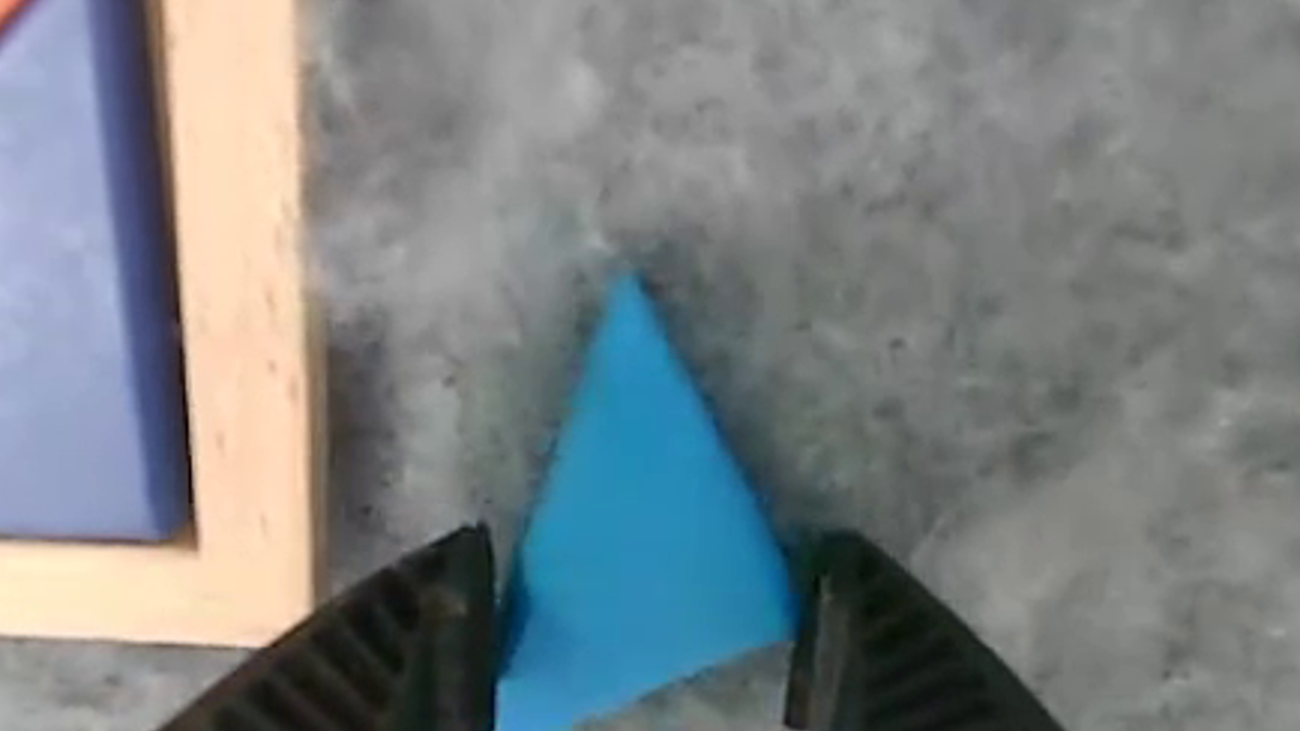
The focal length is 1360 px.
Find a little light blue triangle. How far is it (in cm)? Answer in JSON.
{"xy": [639, 465], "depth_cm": 11.9}
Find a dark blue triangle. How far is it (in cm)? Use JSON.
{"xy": [7, 304], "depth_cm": 11.5}
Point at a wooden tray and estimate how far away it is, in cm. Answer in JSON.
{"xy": [238, 91], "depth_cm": 10.8}
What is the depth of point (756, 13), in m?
0.108
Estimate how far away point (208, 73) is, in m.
0.108
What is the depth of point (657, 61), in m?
0.109
